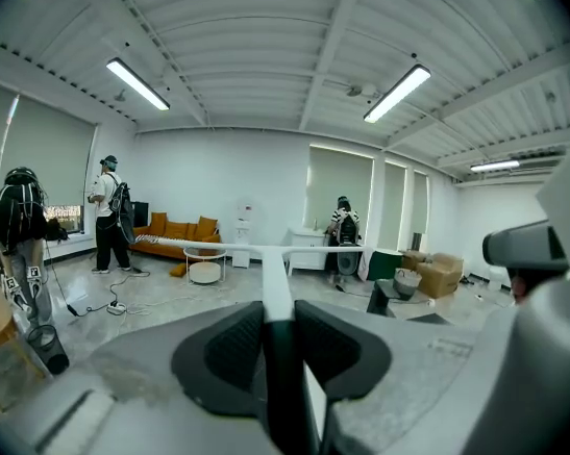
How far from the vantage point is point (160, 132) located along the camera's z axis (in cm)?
239.3

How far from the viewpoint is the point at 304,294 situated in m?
2.006

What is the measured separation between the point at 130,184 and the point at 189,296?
2966mm

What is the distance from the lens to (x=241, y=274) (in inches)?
92.63

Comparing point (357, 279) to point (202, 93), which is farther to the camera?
point (357, 279)

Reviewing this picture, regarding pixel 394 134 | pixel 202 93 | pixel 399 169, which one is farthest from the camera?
pixel 399 169

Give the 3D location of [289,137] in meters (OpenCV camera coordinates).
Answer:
(0.098, -1.686, 2.695)

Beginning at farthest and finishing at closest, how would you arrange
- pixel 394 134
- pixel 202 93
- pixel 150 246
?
pixel 394 134 → pixel 150 246 → pixel 202 93

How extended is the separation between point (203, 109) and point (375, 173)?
3.520 meters

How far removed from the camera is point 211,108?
2112mm

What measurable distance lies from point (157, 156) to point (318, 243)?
11.709 feet

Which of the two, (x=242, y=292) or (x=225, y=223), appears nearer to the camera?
(x=242, y=292)

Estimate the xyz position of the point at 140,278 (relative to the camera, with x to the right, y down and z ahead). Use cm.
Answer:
(-191.1, 70.6, 155.1)

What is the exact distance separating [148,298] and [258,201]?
2209 millimetres

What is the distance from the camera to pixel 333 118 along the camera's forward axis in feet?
7.432

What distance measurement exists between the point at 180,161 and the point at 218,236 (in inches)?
66.11

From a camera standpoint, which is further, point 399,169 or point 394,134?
point 399,169

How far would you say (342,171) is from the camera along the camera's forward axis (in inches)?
115.34

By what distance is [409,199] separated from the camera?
3.025 m

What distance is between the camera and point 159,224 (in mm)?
2456

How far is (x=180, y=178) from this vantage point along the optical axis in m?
2.568

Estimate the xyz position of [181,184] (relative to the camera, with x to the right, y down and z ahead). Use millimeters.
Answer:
(-1978, -821, 2585)

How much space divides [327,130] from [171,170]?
3.088 meters
